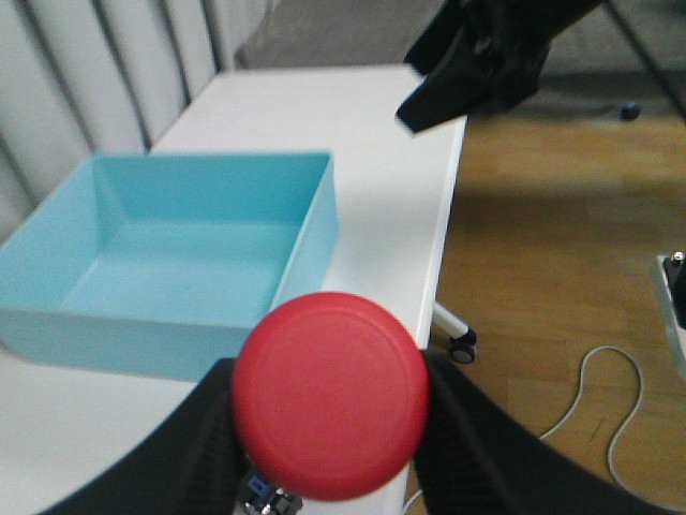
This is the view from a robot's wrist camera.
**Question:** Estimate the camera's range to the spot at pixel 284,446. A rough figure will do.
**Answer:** 93 mm

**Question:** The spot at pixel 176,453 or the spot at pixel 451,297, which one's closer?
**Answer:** The spot at pixel 176,453

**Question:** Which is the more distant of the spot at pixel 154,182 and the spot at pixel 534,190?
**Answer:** The spot at pixel 534,190

